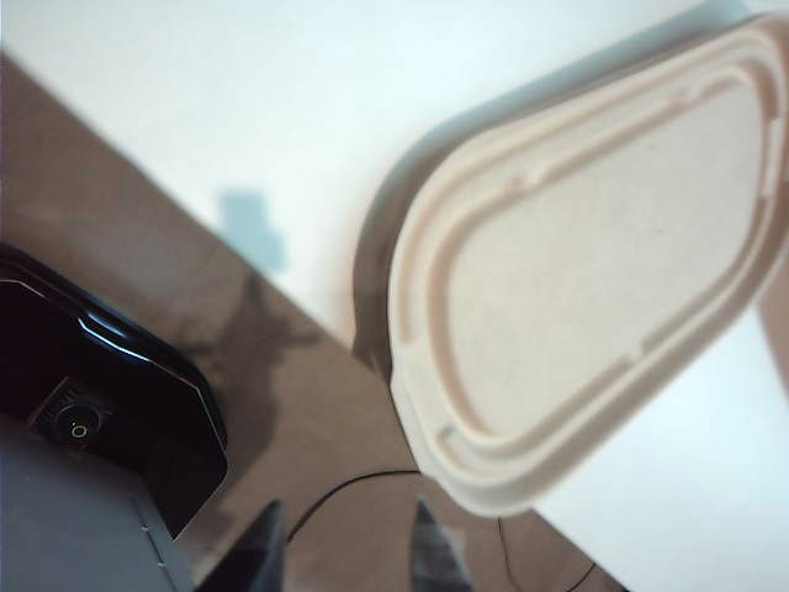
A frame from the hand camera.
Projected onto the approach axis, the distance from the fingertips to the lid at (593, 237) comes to 0.11 meters.
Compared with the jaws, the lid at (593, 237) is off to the right.
